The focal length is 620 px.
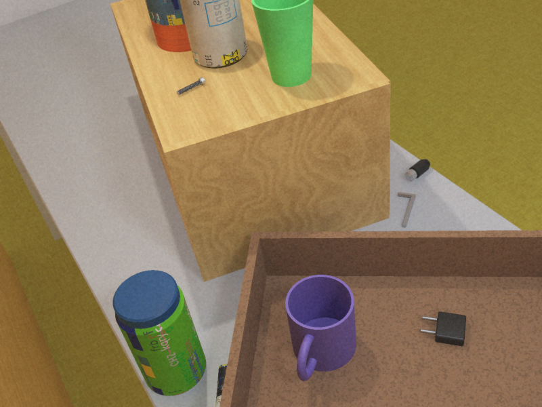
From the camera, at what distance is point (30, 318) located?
1.582 meters

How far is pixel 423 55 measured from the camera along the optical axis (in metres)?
2.505

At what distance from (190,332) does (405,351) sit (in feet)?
0.817

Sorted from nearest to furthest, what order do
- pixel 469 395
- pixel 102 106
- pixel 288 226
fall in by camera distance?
pixel 469 395 < pixel 288 226 < pixel 102 106

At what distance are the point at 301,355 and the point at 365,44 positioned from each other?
217.9 cm

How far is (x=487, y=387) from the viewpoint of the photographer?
2.194 feet

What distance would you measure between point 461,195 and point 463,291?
0.181 metres

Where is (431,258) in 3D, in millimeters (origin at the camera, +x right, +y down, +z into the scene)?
(200, 68, 766)

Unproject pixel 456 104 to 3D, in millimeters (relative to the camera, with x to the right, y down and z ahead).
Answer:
(673, -356, 2229)

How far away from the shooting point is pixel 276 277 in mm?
820

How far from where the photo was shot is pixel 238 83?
0.773m

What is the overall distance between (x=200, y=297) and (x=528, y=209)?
1.309 meters

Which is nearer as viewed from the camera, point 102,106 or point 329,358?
point 329,358

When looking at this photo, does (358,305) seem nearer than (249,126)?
No

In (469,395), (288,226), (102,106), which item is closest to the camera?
(469,395)

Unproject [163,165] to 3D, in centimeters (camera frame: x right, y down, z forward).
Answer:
(-17.7, -6.2, 101.6)

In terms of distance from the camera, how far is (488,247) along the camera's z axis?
743mm

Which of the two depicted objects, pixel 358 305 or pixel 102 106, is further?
pixel 102 106

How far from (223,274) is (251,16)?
1.241 ft

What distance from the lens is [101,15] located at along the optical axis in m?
1.508

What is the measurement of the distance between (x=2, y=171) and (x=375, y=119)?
1888mm

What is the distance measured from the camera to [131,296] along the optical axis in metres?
0.641

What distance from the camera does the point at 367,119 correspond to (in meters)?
0.752
